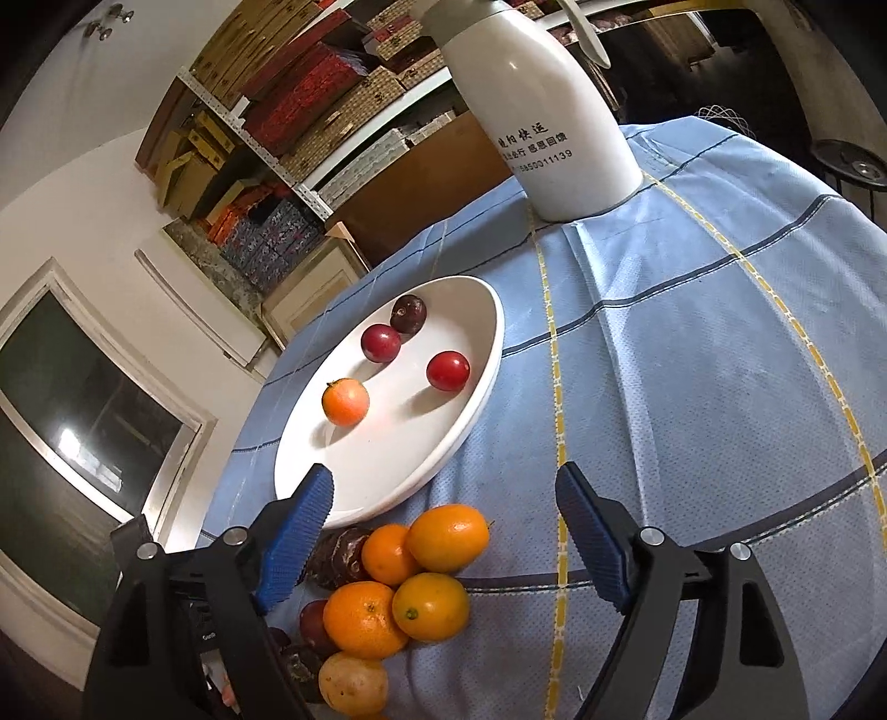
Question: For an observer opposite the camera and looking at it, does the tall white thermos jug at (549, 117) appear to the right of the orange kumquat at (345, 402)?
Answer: no

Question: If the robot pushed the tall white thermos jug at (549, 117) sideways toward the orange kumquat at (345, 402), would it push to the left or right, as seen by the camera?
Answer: left

